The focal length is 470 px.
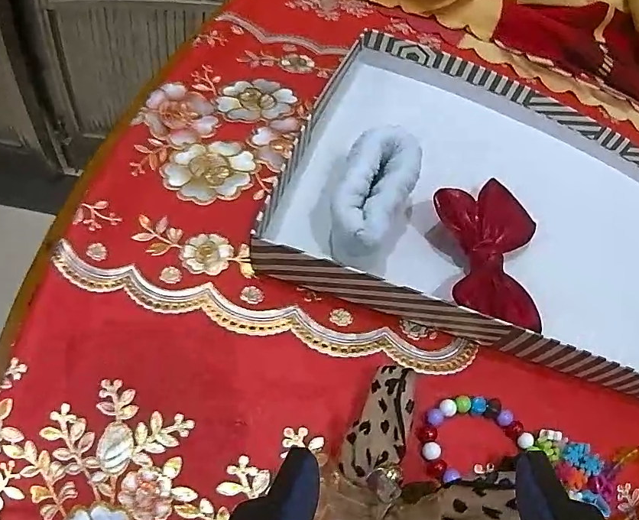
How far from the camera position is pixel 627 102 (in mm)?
446

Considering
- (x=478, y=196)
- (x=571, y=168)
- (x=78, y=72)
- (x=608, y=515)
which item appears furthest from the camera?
(x=78, y=72)

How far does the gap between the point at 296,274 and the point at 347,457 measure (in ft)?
0.33

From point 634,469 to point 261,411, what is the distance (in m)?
0.24

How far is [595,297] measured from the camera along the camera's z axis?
0.959 ft

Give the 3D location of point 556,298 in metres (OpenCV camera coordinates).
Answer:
(0.158, 0.022, 0.287)

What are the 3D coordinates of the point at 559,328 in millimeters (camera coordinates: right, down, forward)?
(155, 41, 275)

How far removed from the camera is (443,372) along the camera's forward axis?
0.829 feet

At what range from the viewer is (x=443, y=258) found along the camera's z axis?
29.1 cm

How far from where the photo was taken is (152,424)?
22.3cm

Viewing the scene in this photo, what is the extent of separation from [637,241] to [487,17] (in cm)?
28.4

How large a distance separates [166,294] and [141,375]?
0.05 metres

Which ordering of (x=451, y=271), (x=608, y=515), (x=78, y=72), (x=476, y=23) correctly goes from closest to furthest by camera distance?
(x=608, y=515)
(x=451, y=271)
(x=476, y=23)
(x=78, y=72)

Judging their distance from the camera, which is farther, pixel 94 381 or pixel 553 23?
pixel 553 23

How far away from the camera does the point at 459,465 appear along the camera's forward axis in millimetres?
225

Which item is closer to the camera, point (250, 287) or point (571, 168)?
point (250, 287)

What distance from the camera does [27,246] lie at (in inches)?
47.17

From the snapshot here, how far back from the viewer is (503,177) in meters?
0.34

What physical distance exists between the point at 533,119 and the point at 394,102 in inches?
4.85

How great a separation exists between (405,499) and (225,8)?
0.42m

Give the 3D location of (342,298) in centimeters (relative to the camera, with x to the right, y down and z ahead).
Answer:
(1.3, 2.2, 26.4)

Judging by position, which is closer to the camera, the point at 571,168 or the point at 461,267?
the point at 461,267

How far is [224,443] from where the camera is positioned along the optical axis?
0.731 ft
